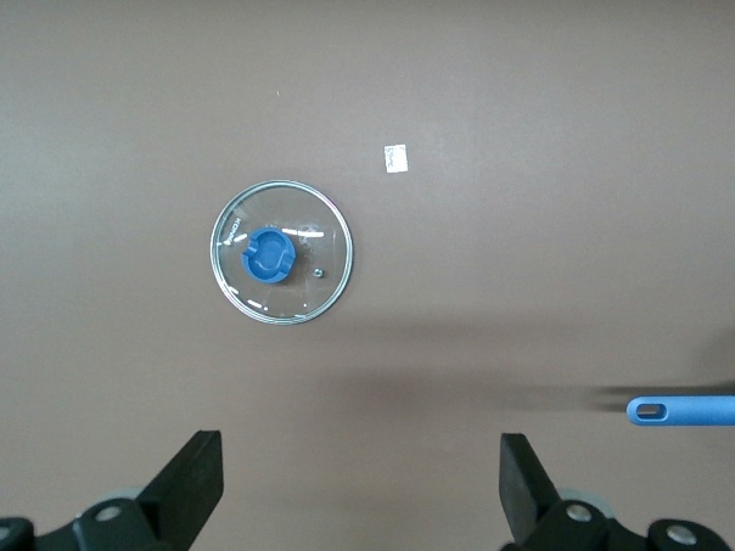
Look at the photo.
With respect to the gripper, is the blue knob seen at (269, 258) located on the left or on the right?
Left
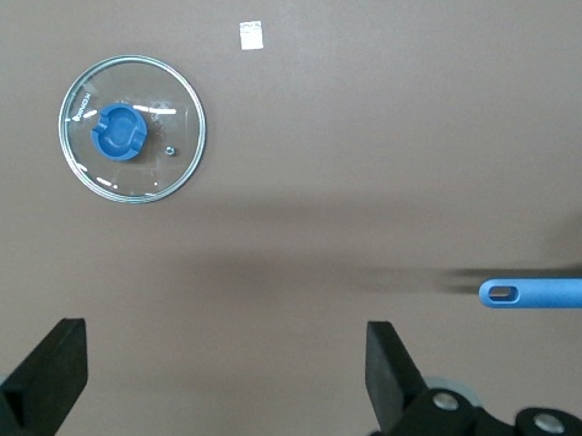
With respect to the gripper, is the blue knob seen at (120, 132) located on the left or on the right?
Left
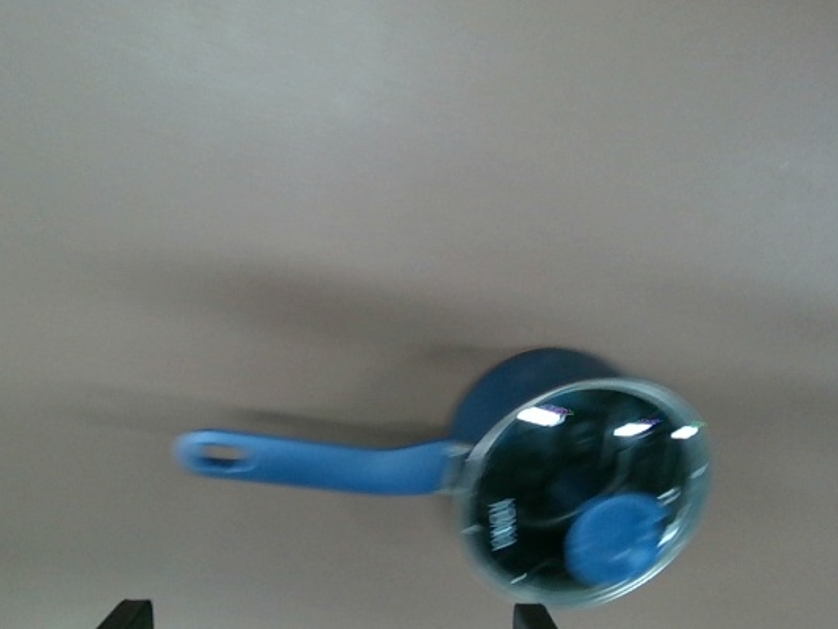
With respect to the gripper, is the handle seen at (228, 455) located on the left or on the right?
Left
